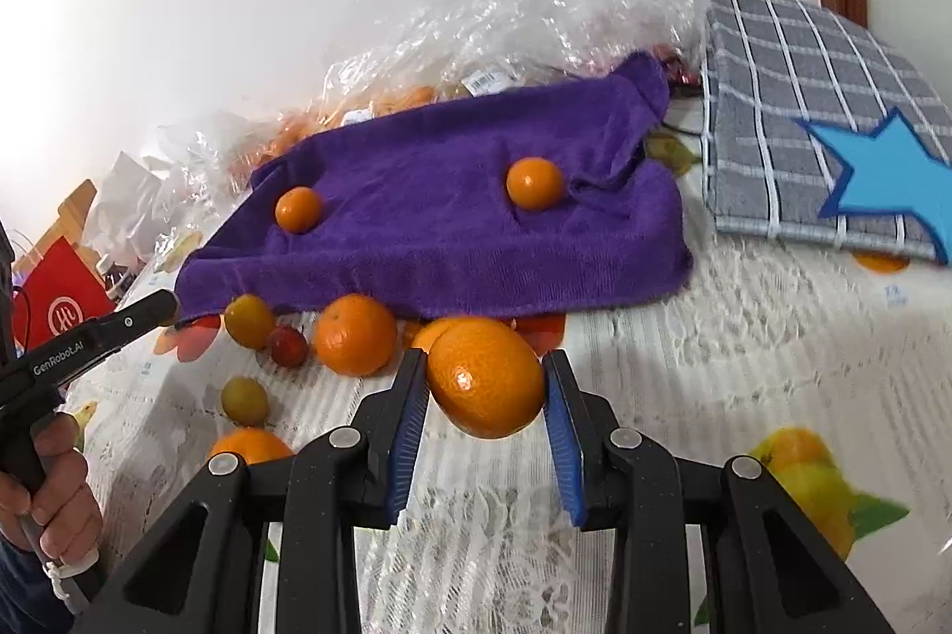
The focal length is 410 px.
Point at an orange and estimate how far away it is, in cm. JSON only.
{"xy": [485, 375], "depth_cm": 10.1}
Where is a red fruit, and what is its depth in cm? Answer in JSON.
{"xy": [286, 343], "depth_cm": 20.1}
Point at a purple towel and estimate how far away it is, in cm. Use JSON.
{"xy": [419, 229], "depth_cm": 26.7}
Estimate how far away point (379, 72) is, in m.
0.440
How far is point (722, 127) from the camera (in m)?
0.227
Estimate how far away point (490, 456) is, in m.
0.144
